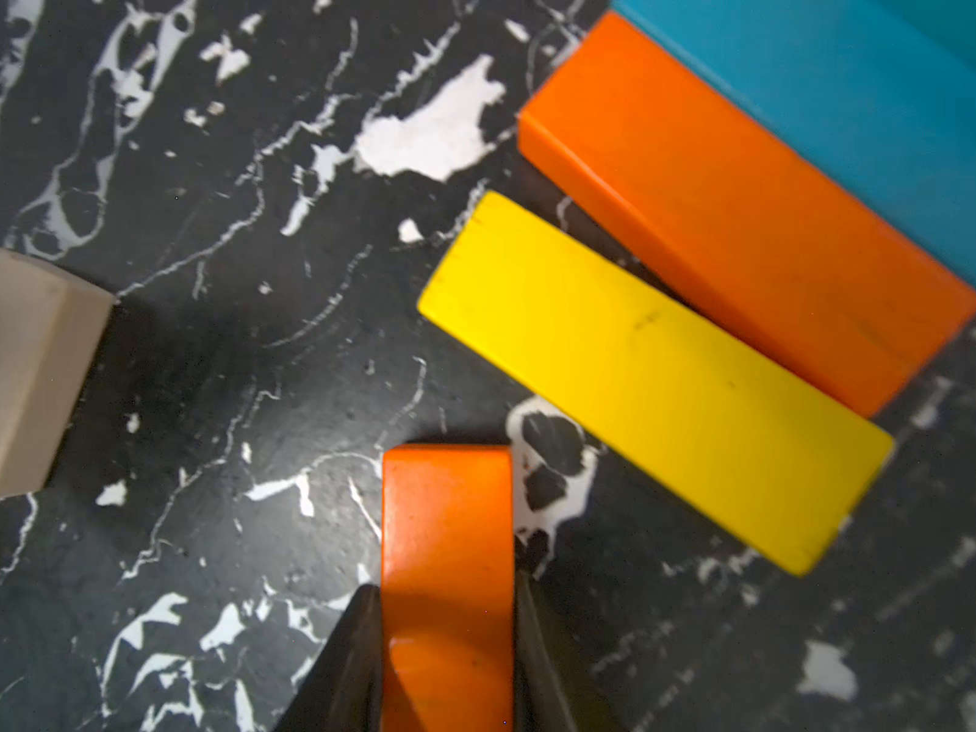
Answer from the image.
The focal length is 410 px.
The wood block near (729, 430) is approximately 3.0 cm in width.
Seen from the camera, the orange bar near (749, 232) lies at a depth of 8.2 cm.
